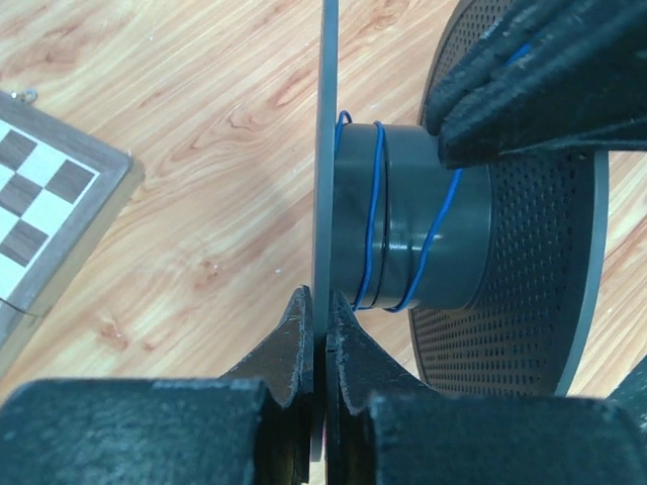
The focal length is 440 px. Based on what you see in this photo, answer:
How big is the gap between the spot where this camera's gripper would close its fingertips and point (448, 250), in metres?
0.051

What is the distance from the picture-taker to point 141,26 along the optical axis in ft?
1.412

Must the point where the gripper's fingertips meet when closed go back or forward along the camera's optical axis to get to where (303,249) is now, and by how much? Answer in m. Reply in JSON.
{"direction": "forward", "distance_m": 0.208}

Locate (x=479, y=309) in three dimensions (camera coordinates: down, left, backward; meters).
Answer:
(0.025, -0.058, -0.161)

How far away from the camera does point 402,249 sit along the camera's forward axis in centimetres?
16.1

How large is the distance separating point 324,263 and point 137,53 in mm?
411

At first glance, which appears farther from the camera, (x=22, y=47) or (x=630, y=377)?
(x=22, y=47)

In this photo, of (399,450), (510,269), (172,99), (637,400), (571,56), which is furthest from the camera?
(172,99)

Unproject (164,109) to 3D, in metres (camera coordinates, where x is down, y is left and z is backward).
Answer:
(-0.122, 0.146, -0.401)

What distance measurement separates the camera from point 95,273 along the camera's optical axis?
357mm

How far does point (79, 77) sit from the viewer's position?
41.5 cm

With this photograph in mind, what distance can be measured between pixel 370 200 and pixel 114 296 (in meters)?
0.272

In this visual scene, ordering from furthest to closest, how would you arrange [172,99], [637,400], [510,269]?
1. [172,99]
2. [637,400]
3. [510,269]

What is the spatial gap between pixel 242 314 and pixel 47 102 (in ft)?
0.915

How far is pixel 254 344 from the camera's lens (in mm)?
337

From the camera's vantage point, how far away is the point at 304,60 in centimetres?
41.2

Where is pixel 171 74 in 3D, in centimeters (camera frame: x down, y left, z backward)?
(-15.9, 14.4, -41.2)

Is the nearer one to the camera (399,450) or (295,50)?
(399,450)

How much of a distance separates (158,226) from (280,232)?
0.104m

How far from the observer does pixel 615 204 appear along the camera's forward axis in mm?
360

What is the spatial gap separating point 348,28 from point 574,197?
36.4cm

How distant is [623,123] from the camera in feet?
0.293

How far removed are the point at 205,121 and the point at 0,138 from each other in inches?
6.75

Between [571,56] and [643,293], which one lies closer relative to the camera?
[571,56]

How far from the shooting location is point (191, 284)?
13.85 inches

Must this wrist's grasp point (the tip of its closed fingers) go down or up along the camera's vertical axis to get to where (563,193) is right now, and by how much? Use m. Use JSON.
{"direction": "up", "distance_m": 0.032}

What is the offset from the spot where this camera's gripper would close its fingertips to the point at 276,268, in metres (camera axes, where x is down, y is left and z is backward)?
(0.002, 0.037, -0.205)
